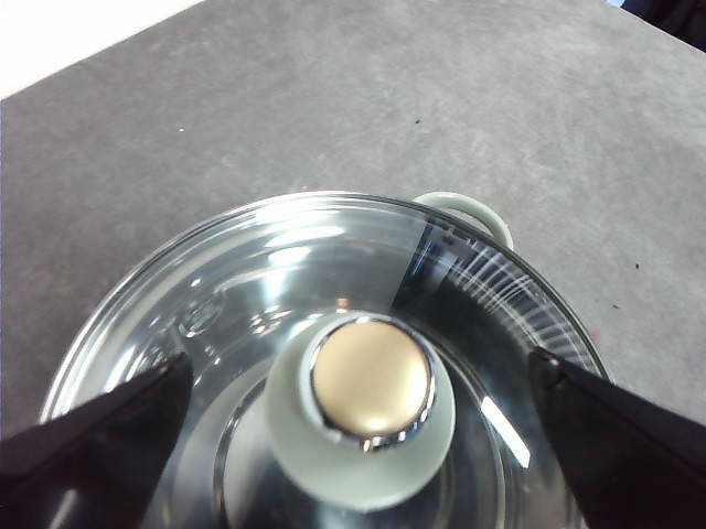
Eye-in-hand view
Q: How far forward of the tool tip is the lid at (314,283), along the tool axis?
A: 5.8 inches.
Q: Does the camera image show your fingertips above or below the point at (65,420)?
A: Above.
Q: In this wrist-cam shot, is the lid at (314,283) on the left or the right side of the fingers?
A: Left.
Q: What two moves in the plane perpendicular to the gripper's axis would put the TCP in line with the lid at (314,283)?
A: Left by 1.0 inches, down by 1.5 inches.
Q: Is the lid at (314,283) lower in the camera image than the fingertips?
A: No.
